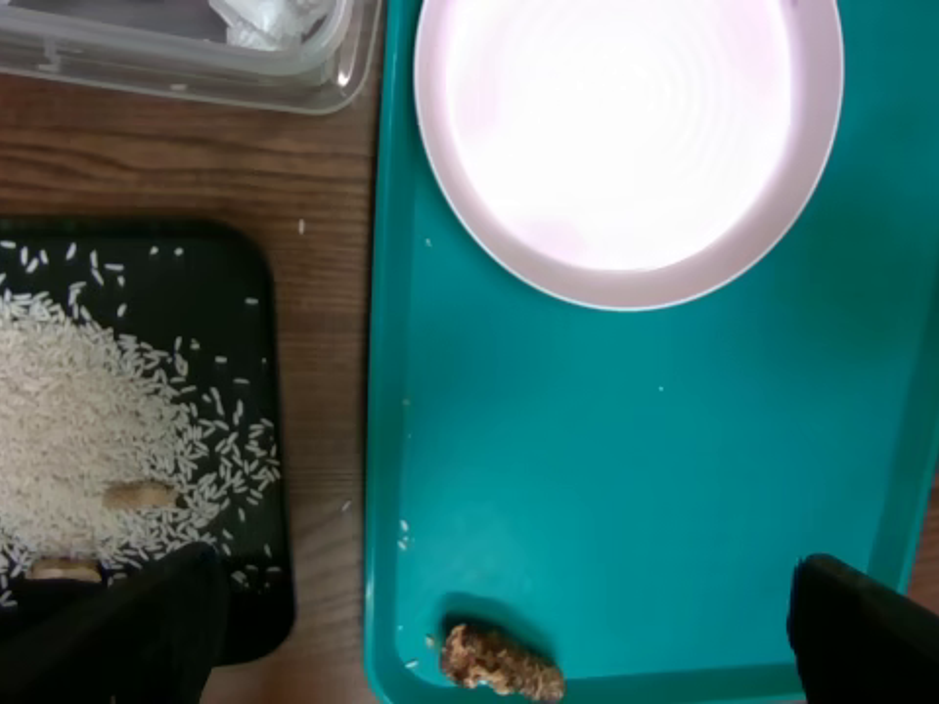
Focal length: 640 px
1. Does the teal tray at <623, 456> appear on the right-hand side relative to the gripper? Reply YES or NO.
YES
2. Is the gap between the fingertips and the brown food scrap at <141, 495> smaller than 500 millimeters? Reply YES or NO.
YES
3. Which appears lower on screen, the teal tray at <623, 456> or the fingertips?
the fingertips
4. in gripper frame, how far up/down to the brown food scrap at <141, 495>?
down 10.6 centimeters
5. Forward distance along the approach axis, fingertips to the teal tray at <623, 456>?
roughly 19.4 centimeters
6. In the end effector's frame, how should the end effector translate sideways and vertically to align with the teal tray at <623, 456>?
right 5.7 centimeters, down 11.5 centimeters
